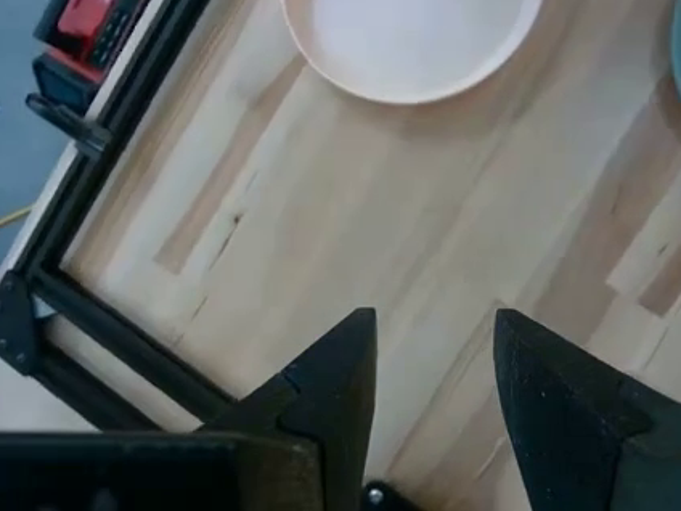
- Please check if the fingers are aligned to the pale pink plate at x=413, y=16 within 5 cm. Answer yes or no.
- no
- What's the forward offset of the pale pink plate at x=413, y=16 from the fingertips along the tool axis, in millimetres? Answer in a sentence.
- The gripper's remaining advance to be level with the pale pink plate at x=413, y=16 is 314 mm.
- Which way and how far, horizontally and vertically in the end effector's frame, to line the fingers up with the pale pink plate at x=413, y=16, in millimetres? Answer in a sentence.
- In gripper coordinates, pointing the fingers straight at the pale pink plate at x=413, y=16 calls for a shift of 2 mm to the right and 81 mm up.
